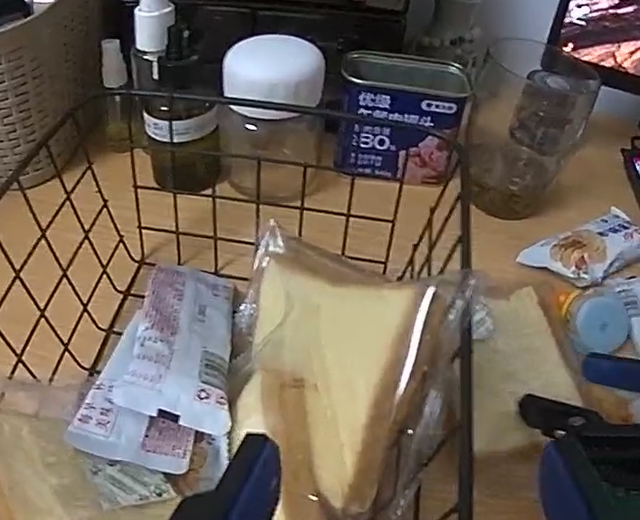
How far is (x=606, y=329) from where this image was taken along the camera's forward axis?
0.993 ft

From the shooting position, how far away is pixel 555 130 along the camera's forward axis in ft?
1.146

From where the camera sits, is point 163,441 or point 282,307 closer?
point 163,441

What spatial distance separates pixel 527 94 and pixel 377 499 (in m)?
0.268

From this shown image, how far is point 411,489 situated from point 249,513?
0.102 meters

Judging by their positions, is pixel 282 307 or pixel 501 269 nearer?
pixel 282 307

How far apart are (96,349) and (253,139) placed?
0.172 metres

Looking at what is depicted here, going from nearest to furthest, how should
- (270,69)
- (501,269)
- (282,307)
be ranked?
1. (282,307)
2. (270,69)
3. (501,269)

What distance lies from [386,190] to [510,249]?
0.106 metres

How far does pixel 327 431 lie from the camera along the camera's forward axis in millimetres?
204

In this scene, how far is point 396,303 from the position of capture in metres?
0.194

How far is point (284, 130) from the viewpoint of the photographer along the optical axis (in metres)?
0.375

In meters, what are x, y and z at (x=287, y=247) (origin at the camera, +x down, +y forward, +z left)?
(-0.006, 0.275, 0.016)

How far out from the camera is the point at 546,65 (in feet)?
1.274

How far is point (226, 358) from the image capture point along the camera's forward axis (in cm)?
25.7

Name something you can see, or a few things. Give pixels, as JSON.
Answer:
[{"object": "black wire basket", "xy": [461, 307]}]

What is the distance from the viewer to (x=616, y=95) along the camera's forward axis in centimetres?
55.2

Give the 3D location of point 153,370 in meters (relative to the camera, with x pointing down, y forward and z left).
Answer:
(0.045, 0.224, 0.071)
